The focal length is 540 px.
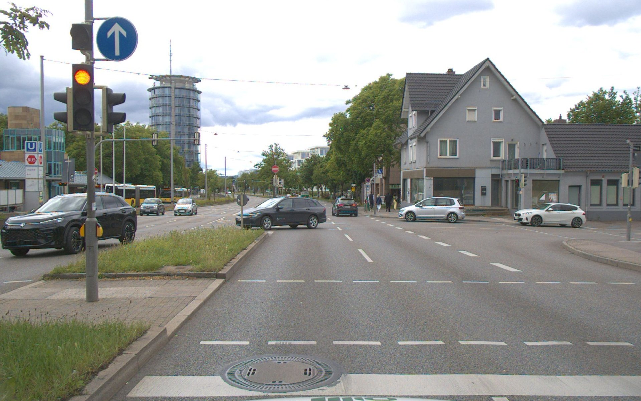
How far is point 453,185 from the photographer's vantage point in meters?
50.8

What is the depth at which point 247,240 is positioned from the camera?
15.7 meters

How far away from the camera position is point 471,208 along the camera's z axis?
4278 cm

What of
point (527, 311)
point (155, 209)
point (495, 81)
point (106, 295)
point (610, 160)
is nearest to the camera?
point (527, 311)

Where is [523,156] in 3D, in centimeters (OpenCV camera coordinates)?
(1622, -315, 4421)

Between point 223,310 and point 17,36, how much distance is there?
15.3 feet

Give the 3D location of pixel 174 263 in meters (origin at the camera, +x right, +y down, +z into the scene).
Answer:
(-2.97, 1.23, 10.61)

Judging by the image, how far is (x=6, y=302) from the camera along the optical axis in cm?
763

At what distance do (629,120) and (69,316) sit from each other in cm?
5407

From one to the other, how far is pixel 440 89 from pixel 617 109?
1644 cm

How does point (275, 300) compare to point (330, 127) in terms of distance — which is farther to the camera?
point (330, 127)

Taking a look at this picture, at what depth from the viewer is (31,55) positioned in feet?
11.7

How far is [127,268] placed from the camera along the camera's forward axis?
10010mm

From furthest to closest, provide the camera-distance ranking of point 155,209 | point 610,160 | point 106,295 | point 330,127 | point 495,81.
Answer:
1. point 330,127
2. point 155,209
3. point 495,81
4. point 610,160
5. point 106,295

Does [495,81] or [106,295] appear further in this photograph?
[495,81]

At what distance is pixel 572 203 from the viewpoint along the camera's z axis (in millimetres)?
34595

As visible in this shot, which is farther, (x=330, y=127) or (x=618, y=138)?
(x=330, y=127)

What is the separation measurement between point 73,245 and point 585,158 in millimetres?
37667

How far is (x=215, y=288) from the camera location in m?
8.59

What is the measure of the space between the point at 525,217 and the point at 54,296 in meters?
30.9

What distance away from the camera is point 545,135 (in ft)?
142

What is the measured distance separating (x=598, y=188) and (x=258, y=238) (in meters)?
32.4

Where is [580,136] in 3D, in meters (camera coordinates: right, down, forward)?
(20.16, -4.60, 42.60)
